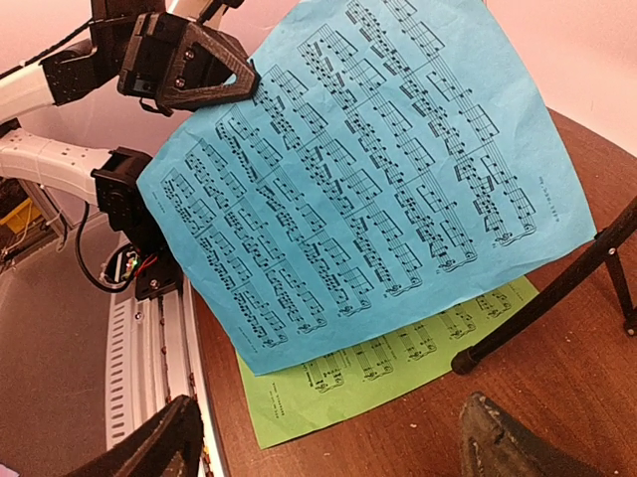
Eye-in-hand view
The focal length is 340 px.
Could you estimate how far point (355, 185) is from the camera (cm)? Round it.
20 centimetres
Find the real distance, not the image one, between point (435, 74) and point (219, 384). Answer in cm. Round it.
31 centimetres
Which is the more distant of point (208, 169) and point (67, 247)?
point (67, 247)
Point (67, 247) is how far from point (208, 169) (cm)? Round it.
52 centimetres
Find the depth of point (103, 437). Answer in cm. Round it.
25 centimetres
